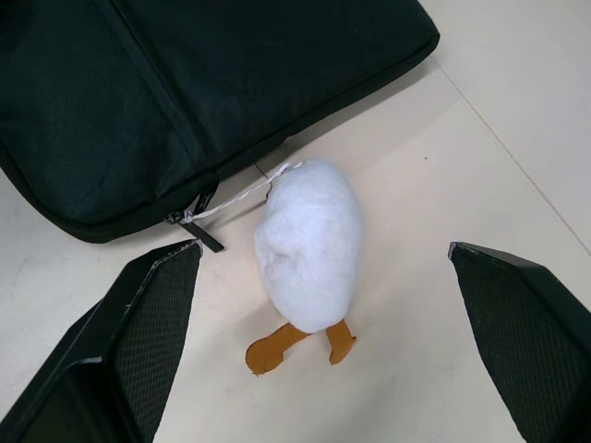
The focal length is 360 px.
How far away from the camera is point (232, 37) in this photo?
213 mm

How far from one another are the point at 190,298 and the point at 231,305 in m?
0.11

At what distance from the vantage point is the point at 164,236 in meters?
0.20

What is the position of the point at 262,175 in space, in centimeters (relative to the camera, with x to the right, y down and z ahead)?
(-2.1, -2.8, 23.2)

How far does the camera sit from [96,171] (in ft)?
0.59

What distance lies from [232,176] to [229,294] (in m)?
0.07

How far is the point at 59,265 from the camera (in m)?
0.19

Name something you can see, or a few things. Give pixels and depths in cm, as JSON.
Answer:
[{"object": "white plush toy", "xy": [308, 245], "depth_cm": 17.7}]

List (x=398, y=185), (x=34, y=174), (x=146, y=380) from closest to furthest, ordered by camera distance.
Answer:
1. (x=146, y=380)
2. (x=34, y=174)
3. (x=398, y=185)

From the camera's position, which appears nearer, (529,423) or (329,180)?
(529,423)

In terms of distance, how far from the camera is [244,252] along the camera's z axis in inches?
8.34

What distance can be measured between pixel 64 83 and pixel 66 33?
1.18 inches

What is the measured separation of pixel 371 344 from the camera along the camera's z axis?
0.21m

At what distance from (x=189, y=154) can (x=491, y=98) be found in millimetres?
256

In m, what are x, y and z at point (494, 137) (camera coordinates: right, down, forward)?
(0.159, -0.065, 0.287)

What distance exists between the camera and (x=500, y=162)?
27.9 cm

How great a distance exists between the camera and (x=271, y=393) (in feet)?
0.62
